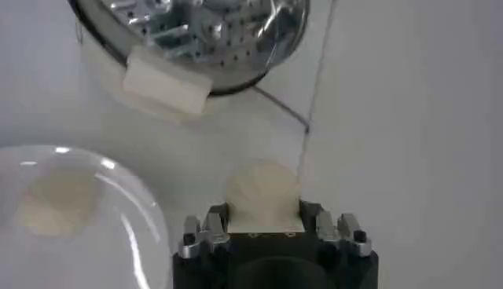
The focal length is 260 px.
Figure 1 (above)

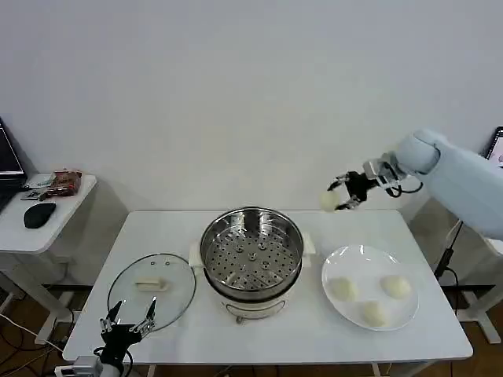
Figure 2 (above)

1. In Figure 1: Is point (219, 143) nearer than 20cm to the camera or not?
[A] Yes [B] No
[B]
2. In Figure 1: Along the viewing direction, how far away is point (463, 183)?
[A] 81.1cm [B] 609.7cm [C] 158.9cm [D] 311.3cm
[A]
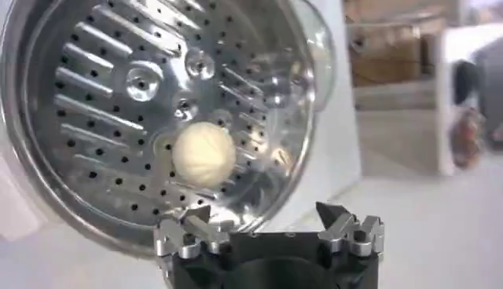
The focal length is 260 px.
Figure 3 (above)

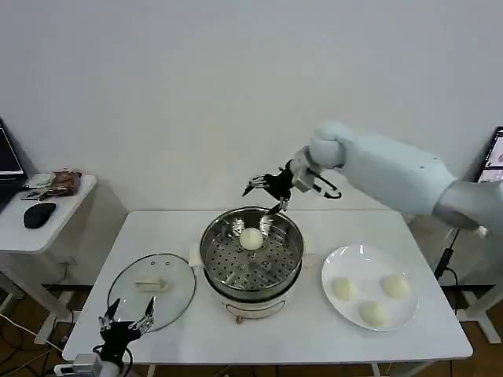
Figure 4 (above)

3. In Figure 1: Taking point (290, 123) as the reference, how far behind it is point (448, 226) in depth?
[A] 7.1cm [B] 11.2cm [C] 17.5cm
[C]
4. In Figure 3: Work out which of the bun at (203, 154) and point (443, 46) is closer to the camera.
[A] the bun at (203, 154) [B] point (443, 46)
[A]
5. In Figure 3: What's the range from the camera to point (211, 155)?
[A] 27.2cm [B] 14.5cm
[A]
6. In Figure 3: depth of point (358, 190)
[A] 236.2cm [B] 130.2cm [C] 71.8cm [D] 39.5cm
[C]
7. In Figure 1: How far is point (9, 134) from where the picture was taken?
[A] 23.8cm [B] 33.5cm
[B]
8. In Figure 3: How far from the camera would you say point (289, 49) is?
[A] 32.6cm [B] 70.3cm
[A]
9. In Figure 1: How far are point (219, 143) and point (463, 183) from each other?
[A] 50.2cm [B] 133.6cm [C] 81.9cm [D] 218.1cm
[C]
